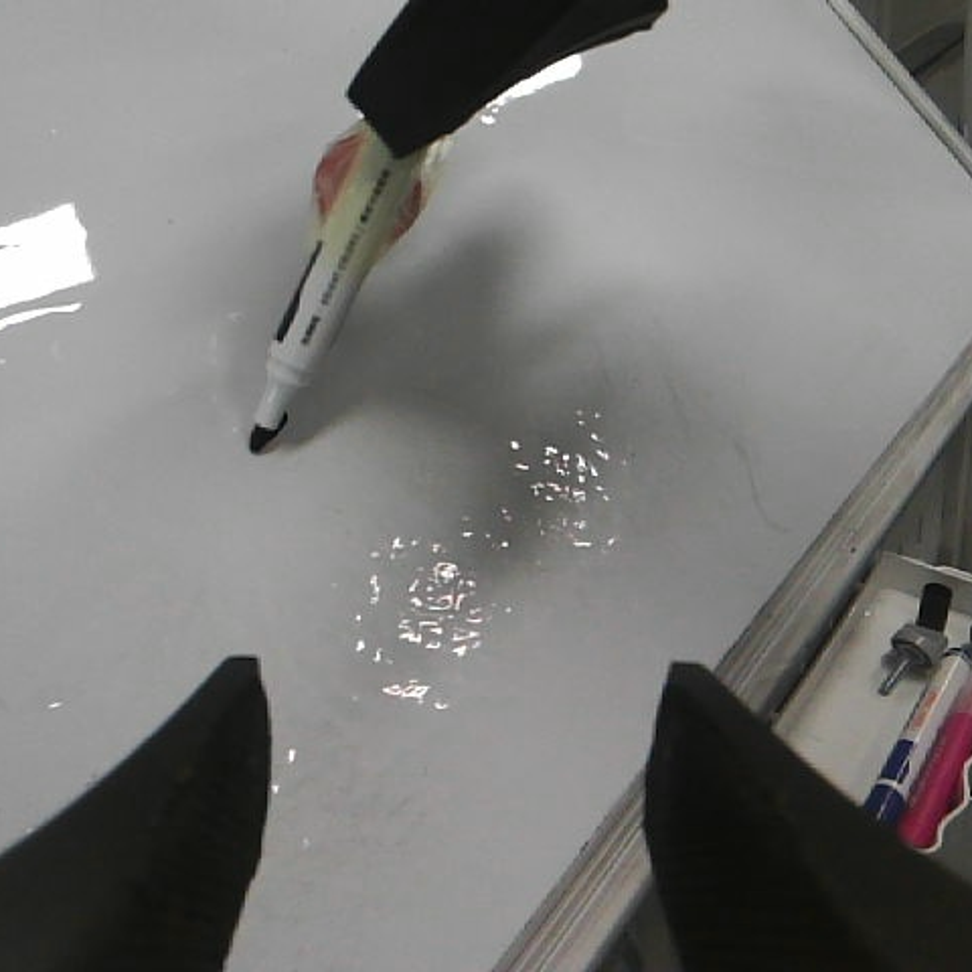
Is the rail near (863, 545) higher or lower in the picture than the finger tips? The rail near (863, 545) is higher in the picture.
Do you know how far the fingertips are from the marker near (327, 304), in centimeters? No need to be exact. About 17 centimeters.
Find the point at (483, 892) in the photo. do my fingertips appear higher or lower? In the photo, the fingertips appear higher than the point at (483, 892).
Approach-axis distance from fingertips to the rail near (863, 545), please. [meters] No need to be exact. 0.25 meters or so.
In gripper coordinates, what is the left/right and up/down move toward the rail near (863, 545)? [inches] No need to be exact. It's 6 inches right and 4 inches down.
